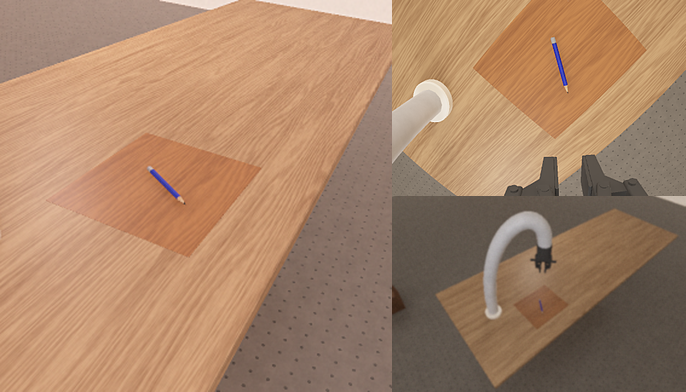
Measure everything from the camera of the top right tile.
Query: Depth to the pencil, please.
1: 107.4 centimetres 2: 39.8 centimetres 3: 24.3 centimetres 4: 65.4 centimetres
Result: 2
Query: wrist camera vertical offset from the tool axis to the pencil
Result: up by 0.6 centimetres
